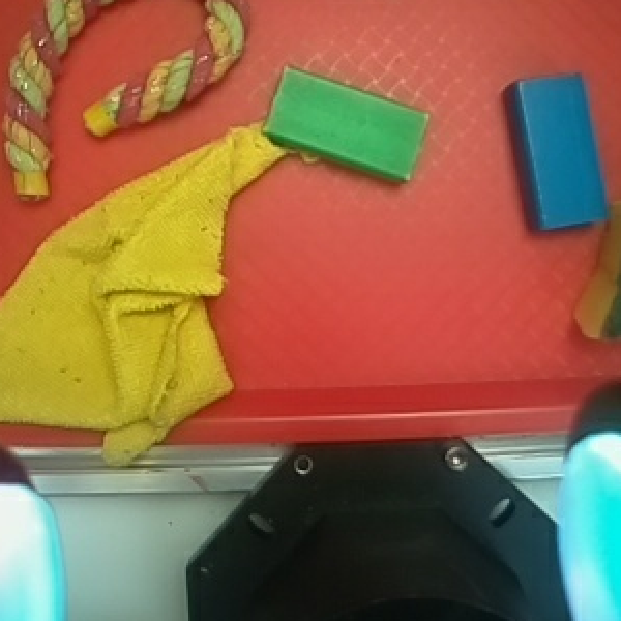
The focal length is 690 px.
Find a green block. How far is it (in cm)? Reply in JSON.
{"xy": [344, 121], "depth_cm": 25.7}
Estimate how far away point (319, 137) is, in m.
0.257
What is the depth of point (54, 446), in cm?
26.0
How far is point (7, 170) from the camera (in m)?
0.272
